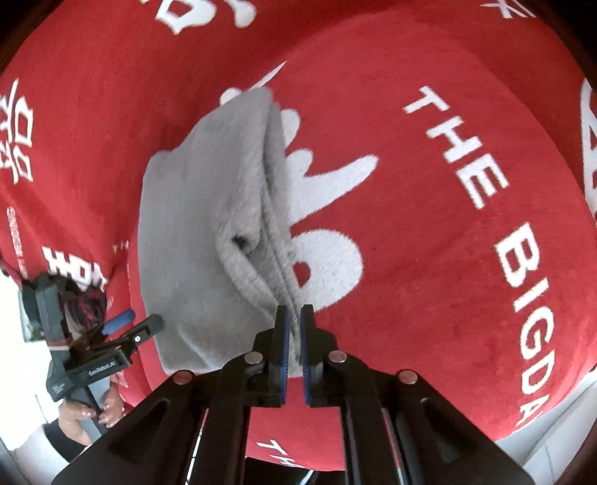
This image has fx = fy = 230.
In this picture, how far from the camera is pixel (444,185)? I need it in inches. Estimated at 4.4 inches.
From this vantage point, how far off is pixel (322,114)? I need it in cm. 16.4 centimetres or so.
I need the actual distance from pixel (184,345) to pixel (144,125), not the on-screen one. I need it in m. Looks like 0.279 metres.
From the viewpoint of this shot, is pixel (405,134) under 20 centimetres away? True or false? True
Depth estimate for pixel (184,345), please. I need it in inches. Roughly 7.3 inches from the viewpoint.
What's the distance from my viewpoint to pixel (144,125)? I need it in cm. I'd say 22.5 centimetres.
